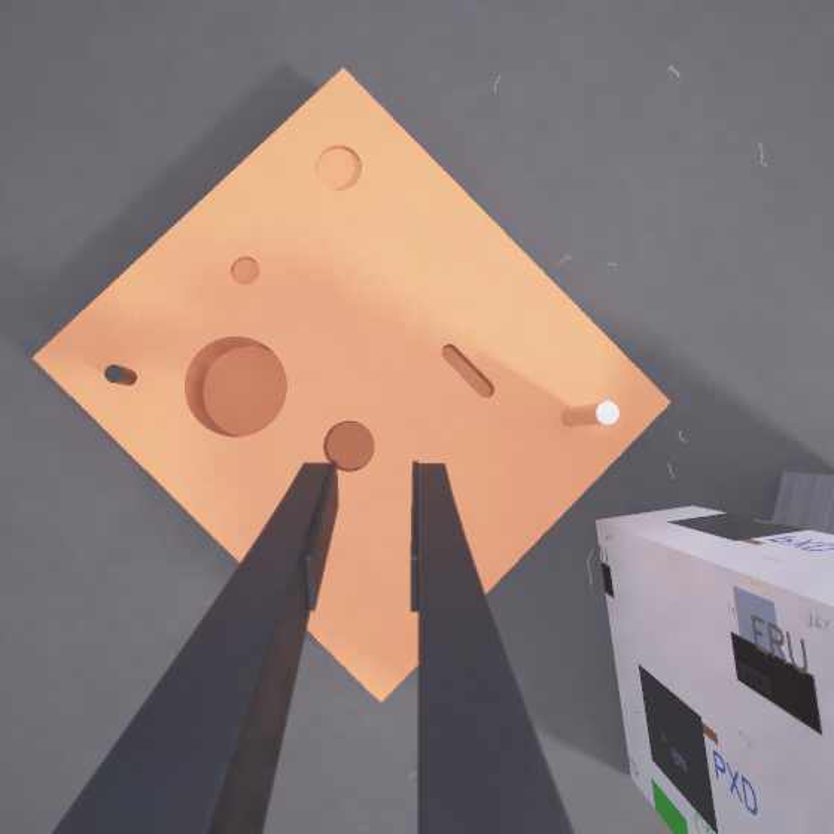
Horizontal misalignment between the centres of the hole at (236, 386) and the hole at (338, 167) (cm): 9 cm
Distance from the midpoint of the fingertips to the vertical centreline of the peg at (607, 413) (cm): 7 cm
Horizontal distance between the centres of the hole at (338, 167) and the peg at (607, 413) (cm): 12 cm
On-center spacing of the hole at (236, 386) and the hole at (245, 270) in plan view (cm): 4 cm
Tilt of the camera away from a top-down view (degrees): 4°
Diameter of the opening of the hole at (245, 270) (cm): 1 cm
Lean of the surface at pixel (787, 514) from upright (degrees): 0°
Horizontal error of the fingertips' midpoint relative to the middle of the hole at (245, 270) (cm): 8 cm
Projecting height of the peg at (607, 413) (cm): 4 cm
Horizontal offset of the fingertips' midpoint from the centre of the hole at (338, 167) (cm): 11 cm
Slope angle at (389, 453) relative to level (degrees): 0°
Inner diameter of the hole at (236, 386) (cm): 4 cm
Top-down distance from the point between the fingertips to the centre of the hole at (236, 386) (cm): 6 cm
